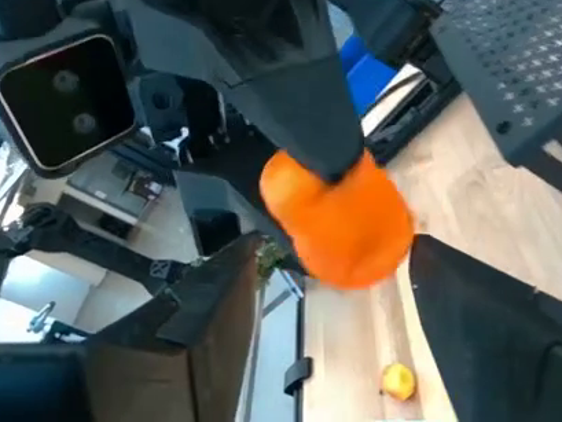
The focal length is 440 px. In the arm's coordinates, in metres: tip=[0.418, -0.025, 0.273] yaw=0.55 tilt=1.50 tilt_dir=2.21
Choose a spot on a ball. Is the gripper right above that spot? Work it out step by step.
Ball: pixel (338, 220)
Spot straight below the gripper: (332, 252)
Offset right in the picture ≈ 0.007 m
Offset up in the picture ≈ 0.003 m
Picture right, in the arm's axes = (cos(yaw), sin(yaw)) = (cos(0.55), sin(0.55)) = (0.853, 0.523)
Picture up, in the arm's axes = (-sin(yaw), cos(yaw)) = (-0.523, 0.853)
Move = offset right × picture right + offset up × picture up = 0.007 × (0.853, 0.523) + 0.003 × (-0.523, 0.853) = (0.004, 0.006) m
Target = tip + move = (0.418, -0.025) + (0.004, 0.006) = (0.422, -0.019) m
Length of the move = √(0.004² + 0.006²) = 0.007 m
Lined up (within 0.02 m)? 0.007 < 0.02, so yes
